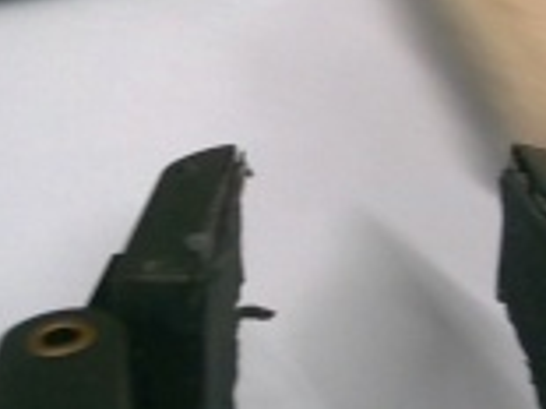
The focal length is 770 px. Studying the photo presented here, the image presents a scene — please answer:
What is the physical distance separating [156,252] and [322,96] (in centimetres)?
8.1

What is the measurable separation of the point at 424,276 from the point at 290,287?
0.90 inches

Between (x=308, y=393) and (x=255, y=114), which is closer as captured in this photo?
(x=308, y=393)

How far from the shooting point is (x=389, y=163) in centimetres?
14.1

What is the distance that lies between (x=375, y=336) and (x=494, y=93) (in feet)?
0.157

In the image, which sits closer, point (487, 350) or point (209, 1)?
point (487, 350)

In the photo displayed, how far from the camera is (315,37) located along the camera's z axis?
156 mm

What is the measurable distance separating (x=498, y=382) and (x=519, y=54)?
2.19 inches

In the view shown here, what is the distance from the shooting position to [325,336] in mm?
127

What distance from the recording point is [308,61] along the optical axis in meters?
0.153

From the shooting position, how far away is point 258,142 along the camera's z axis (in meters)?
0.146

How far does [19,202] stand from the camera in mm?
145

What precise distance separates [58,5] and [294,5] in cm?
5.2

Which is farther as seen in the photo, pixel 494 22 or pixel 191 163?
pixel 494 22

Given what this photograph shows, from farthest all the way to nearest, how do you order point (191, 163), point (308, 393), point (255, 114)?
point (255, 114) > point (308, 393) > point (191, 163)

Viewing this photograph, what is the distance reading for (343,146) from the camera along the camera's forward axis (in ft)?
0.470

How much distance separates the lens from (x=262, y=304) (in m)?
0.131

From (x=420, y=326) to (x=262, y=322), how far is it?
2.6 centimetres

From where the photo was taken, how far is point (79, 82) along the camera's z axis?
0.156 meters

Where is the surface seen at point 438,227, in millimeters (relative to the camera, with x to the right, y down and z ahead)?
(29, 4, 134)

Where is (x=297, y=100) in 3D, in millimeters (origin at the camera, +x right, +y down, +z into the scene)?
(5, -20, 149)

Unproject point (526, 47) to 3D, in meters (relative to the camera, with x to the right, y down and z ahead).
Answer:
(0.044, -0.027, 0.130)

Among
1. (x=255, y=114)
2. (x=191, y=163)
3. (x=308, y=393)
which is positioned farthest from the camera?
(x=255, y=114)
